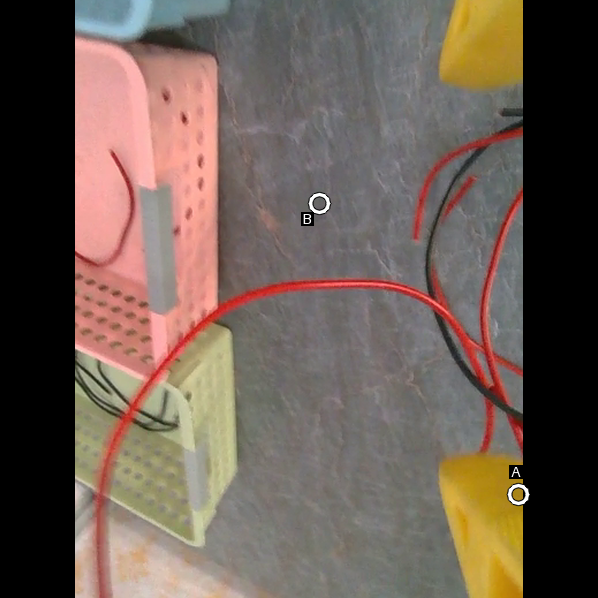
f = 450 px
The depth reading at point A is 82 millimeters.
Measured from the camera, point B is 282 millimeters away.
